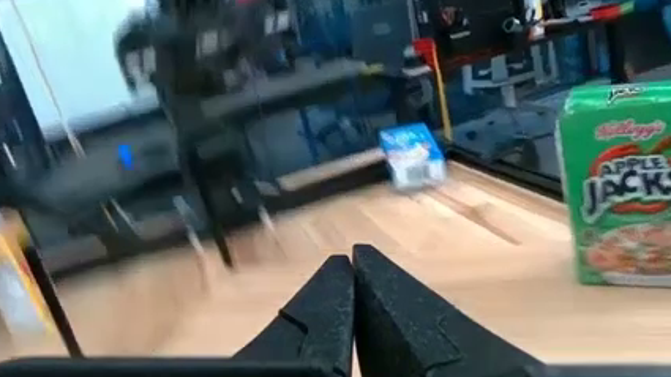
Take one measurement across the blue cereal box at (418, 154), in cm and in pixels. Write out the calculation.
True span: about 7.3 cm
Opposite edges: (387, 161), (439, 150)
Span in pixels = sqrt((439 - 387)^2 + (161 - 150)^2) = 53 px
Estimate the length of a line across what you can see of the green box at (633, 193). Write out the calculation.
True span: about 12.8 cm
Opposite edges: (631, 85), (636, 285)
Span in pixels = sqrt((636 - 631)^2 + (285 - 85)^2) = 200 px
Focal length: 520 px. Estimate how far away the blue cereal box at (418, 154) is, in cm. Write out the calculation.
Depth = focal length * true span / span in pixels = 520 * 7.3 / 53 = 71.6 cm
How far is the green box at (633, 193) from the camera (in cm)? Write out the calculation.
Depth = focal length * true span / span in pixels = 520 * 12.8 / 200 = 33.3 cm
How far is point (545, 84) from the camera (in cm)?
358.8
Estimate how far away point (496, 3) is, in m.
2.367
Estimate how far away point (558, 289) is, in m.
0.354
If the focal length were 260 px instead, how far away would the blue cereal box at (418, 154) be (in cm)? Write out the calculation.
Depth = focal length * true span / span in pixels = 260 * 7.3 / 53 = 35.8 cm
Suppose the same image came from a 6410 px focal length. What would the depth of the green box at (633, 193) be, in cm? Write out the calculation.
Depth = focal length * true span / span in pixels = 6410 * 12.8 / 200 = 410.2 cm
